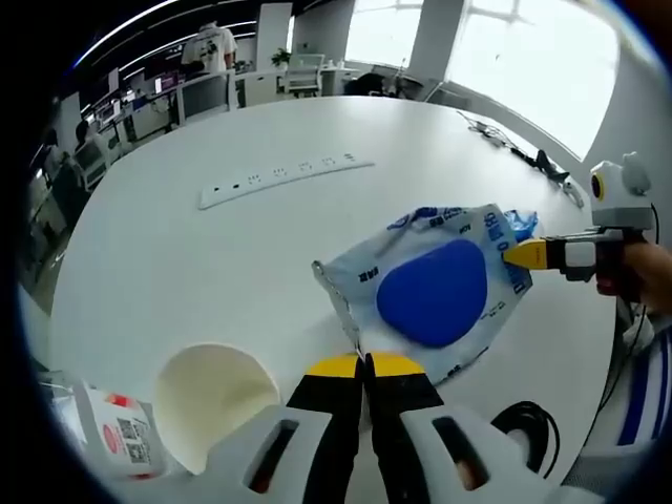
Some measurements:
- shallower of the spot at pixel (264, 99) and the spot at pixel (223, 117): the spot at pixel (223, 117)
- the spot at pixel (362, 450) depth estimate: 11.8 cm
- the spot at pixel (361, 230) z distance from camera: 25.4 cm
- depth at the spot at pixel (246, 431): 4.5 cm
